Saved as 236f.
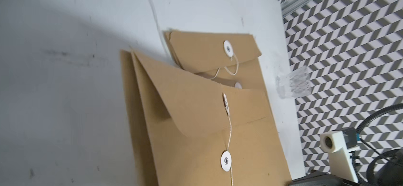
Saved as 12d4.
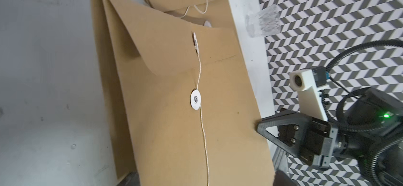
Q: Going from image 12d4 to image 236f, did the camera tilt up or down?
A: Up.
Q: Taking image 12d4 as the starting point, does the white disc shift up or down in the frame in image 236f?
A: Down.
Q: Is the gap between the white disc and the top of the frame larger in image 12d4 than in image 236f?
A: No.
